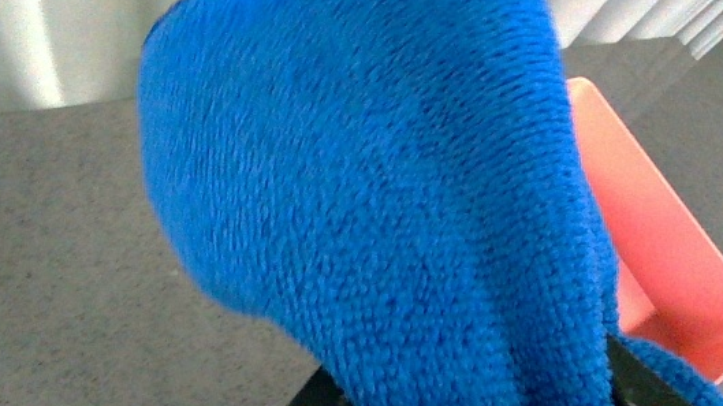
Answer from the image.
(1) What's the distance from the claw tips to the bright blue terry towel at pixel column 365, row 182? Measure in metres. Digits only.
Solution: 0.034
